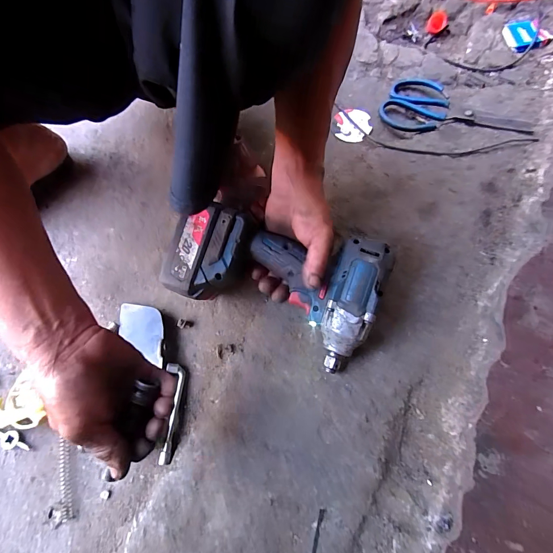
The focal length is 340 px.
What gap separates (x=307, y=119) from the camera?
355 millimetres

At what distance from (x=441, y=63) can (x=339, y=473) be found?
0.682 meters

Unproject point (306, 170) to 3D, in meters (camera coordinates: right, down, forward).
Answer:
(0.033, -0.115, 0.366)

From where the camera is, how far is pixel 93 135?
0.551 meters

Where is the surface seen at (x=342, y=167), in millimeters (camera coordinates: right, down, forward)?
(104, -170, 527)

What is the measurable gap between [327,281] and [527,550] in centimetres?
31.2

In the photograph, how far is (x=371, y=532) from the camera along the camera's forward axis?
34.1cm

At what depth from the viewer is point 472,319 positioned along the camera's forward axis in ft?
1.319

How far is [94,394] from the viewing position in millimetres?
283

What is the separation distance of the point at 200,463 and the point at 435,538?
0.793 ft

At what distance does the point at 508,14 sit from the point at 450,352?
2.305ft

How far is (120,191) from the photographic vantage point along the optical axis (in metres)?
0.508

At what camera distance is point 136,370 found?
325 mm

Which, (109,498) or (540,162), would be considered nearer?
(109,498)

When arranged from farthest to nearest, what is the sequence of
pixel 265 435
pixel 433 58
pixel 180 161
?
pixel 433 58 → pixel 265 435 → pixel 180 161

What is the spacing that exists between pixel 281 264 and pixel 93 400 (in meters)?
0.220

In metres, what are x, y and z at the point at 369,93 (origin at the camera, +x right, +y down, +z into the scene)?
(0.159, -0.313, 0.574)

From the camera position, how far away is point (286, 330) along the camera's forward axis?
418 mm

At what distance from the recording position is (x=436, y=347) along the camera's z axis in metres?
0.394

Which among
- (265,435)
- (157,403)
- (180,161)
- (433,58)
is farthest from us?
(433,58)

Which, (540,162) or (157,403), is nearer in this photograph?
(157,403)

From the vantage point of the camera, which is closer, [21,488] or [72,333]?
[72,333]

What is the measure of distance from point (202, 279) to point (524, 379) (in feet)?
1.197
